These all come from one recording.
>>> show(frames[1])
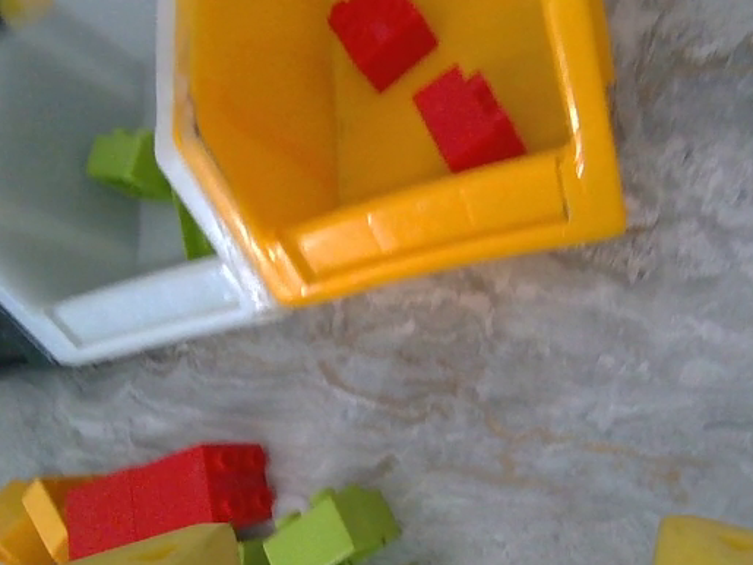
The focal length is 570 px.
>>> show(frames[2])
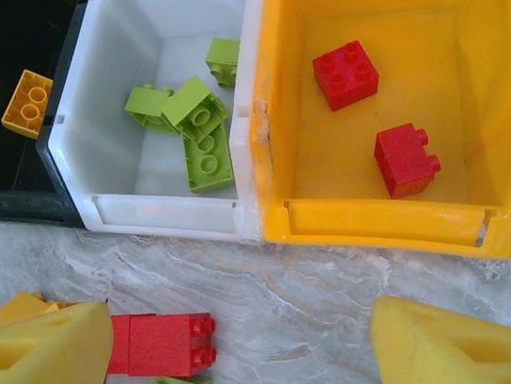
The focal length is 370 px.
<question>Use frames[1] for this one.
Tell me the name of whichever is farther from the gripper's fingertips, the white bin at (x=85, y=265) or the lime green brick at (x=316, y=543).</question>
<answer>The white bin.</answer>
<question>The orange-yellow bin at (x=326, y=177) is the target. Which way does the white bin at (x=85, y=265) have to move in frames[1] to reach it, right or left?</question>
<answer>Right.</answer>
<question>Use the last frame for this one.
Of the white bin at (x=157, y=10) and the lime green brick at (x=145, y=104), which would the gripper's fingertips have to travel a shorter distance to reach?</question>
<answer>The lime green brick.</answer>
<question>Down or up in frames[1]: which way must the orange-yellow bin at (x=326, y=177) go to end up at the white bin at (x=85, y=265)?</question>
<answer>Down.</answer>
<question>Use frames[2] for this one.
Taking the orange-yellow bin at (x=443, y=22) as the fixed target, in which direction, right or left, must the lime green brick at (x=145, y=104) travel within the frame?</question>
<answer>Right.</answer>
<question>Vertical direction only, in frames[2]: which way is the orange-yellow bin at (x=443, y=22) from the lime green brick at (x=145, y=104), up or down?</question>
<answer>Up.</answer>
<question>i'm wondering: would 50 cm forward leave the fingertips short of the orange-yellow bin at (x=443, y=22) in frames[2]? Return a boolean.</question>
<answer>False</answer>
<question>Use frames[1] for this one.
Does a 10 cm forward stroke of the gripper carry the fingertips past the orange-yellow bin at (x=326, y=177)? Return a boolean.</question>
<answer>False</answer>
